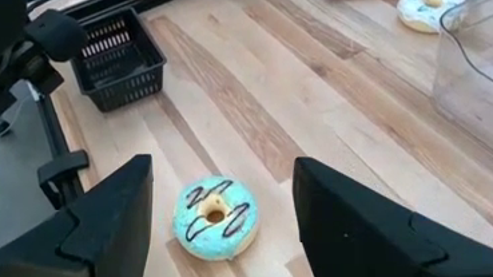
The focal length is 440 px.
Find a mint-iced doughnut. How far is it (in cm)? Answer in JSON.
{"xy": [217, 205], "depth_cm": 41.5}
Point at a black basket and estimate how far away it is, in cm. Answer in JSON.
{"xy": [119, 63], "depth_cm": 63.7}
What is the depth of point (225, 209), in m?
0.41
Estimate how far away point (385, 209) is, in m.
0.08
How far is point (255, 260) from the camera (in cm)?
39.8
